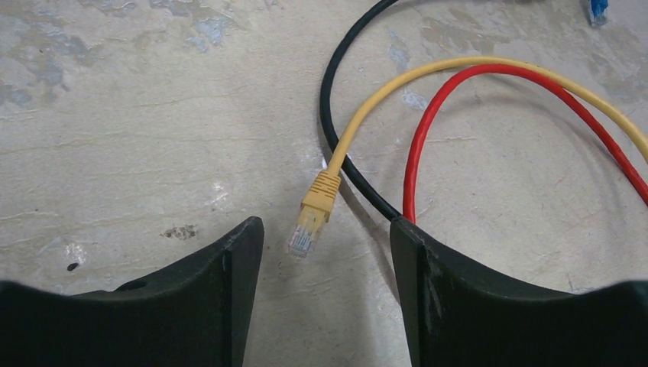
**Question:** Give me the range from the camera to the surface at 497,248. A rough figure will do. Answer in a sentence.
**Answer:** From the lens, the surface at 497,248 is about 0.19 meters away.

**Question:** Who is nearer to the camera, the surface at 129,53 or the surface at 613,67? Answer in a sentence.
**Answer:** Comparing how far the surface at 129,53 and the surface at 613,67 are from the camera, the nearer is the surface at 129,53.

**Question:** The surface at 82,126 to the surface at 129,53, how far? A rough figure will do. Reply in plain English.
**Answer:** Straight-line distance, the surface at 82,126 to the surface at 129,53: 0.05 meters.

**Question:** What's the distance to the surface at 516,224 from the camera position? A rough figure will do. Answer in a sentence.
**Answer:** The surface at 516,224 appears at a camera distance of 0.19 meters.

